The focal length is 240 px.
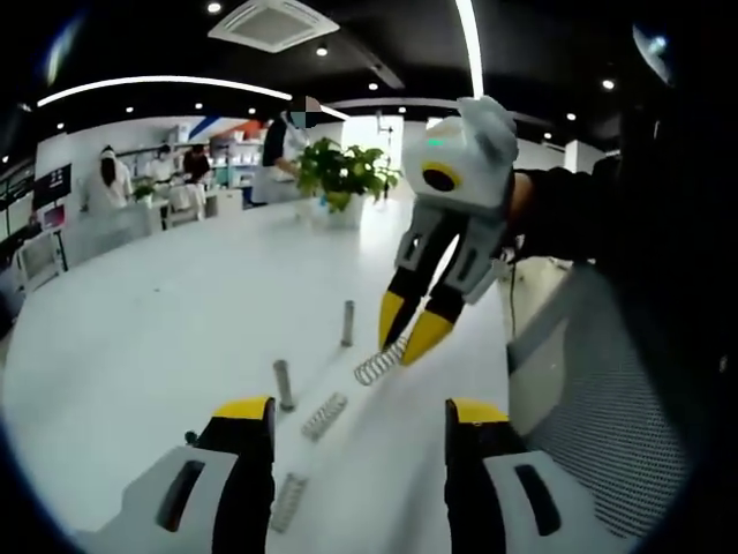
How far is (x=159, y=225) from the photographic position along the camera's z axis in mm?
1922

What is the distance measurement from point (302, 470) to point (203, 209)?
3.02m

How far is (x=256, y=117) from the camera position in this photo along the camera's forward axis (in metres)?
3.80

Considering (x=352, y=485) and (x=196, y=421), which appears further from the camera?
(x=196, y=421)

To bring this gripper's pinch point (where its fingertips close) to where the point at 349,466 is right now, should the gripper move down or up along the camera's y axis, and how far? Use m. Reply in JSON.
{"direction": "down", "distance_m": 0.083}

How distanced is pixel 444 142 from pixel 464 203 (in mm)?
49

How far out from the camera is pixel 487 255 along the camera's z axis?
15.8cm

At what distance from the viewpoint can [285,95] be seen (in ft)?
11.67

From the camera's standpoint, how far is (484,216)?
0.528ft

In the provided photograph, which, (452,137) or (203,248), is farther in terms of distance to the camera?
(203,248)

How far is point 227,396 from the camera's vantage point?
7.71 inches

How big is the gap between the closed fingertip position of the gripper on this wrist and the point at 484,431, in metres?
0.06

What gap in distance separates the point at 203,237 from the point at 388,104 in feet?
15.93

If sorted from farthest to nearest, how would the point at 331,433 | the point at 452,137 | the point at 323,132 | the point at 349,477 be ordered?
the point at 323,132
the point at 331,433
the point at 349,477
the point at 452,137

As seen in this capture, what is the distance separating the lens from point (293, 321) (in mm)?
328

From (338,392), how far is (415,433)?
8.5 centimetres

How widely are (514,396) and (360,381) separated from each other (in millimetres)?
199

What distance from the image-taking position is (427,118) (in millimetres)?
4003

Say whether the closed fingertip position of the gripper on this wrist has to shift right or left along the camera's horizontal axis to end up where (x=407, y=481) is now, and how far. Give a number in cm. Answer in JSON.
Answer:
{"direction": "right", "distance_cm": 2.9}

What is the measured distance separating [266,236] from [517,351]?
0.73m

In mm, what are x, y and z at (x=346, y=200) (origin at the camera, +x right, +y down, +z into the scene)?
(-65, -284, 777)

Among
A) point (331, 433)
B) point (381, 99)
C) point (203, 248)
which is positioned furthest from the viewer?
point (381, 99)

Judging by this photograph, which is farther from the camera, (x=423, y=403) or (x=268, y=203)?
(x=268, y=203)

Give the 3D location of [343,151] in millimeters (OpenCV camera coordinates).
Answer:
(-78, -453, 738)

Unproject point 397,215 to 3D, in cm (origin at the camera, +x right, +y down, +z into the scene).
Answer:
(16.7, -37.8, 127.0)

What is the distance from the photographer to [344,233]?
2.596 feet

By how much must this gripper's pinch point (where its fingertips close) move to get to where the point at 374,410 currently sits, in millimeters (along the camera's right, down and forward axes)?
(4, 59, 94)
